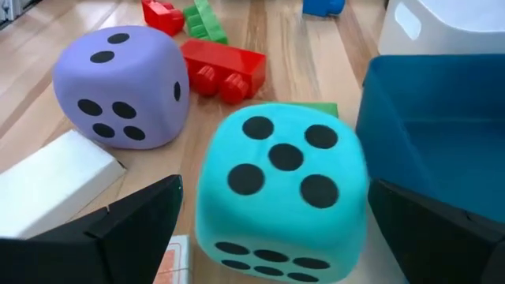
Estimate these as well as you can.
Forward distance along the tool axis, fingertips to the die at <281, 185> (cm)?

0.6 cm

